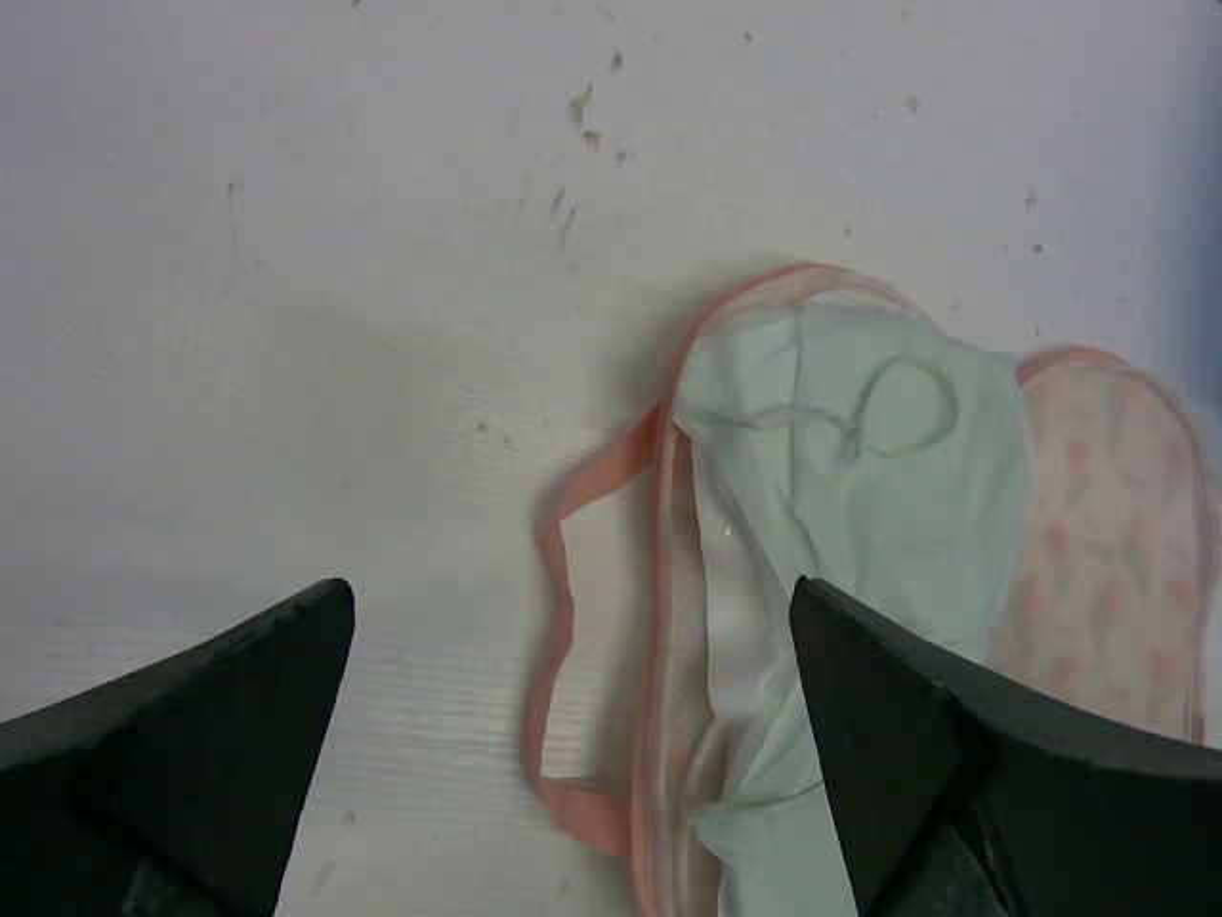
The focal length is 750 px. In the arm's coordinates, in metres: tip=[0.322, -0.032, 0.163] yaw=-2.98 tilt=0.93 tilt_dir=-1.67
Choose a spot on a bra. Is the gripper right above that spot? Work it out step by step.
Bra: at (881, 480)
Spot straight below the gripper: (467, 543)
Gap right in the image ~ 0.158 m
Gap up in the image ~ 0.025 m
Image right, in the arm's axes = (cos(yaw), sin(yaw)) = (cos(-2.98), sin(-2.98)) = (-0.987, -0.161)
Image up, in the arm's axes = (-sin(yaw), cos(yaw)) = (0.161, -0.987)
Move = gap right * image right + gap up * image up = 0.158 * (-0.987, -0.161) + 0.025 * (0.161, -0.987) = (-0.152, -0.050) m
New position = tip + move = (0.322, -0.032) + (-0.152, -0.050) = (0.170, -0.082) m
Distance to move = sqrt((-0.152)**2 + (-0.050)**2) = 0.160 m
Lined up (within 0.02 m)? 0.160 >= 0.02, so no
